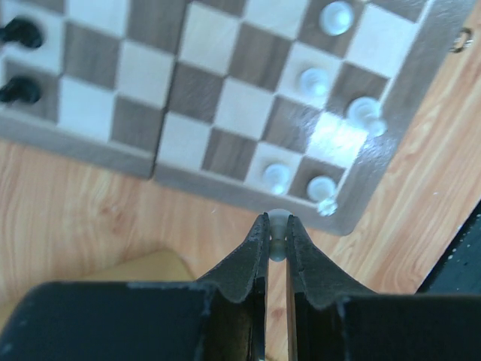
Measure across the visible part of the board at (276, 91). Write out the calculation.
Actual size ≈ 14.4 cm
Endpoints: (173, 71), (411, 119)
Size in pixels = √((411 − 173)² + (119 − 71)²) = 243 px
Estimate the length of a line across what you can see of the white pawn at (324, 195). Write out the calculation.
Actual size ≈ 1.7 cm
Endpoints: (308, 196), (334, 195)
Size in pixels = √((334 − 308)² + (196 − 195)²) = 26 px
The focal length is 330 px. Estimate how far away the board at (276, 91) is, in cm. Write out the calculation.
Depth = focal length × actual size ÷ size in pixels = 330 × 14.4 ÷ 243 = 19.6 cm
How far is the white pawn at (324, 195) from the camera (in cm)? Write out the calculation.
Depth = focal length × actual size ÷ size in pixels = 330 × 1.7 ÷ 26 = 21.6 cm
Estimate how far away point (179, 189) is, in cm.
21.5
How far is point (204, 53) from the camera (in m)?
0.178
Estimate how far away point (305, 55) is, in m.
0.181
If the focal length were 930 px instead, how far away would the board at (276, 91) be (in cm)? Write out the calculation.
Depth = focal length × actual size ÷ size in pixels = 930 × 14.4 ÷ 243 = 55.1 cm
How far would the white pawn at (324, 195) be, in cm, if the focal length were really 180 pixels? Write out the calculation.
Depth = focal length × actual size ÷ size in pixels = 180 × 1.7 ÷ 26 = 11.8 cm
